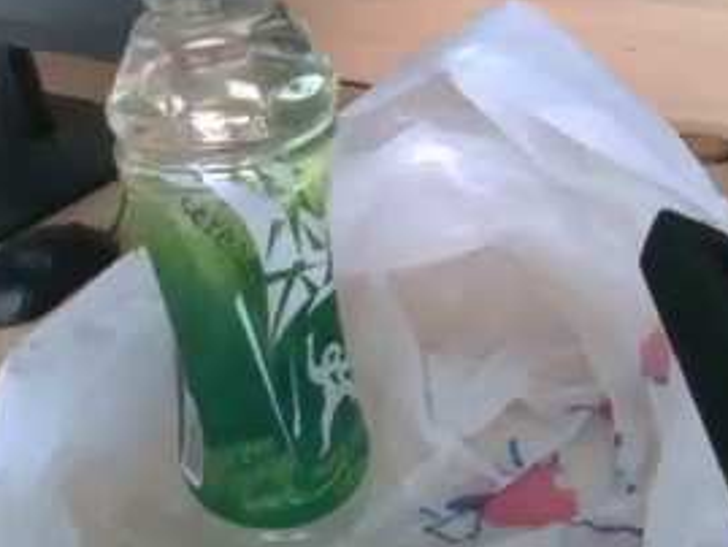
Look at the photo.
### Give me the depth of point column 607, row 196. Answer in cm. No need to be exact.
Point column 607, row 196 sits about 34 cm away.

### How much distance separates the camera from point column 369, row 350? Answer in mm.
Roughly 370 mm.

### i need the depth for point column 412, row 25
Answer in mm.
Roughly 642 mm.

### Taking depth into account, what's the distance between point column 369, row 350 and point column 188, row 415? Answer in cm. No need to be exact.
approx 11 cm

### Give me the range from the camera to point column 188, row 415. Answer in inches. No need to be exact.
The camera is 11 in from point column 188, row 415.

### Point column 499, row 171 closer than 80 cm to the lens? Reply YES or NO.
YES.

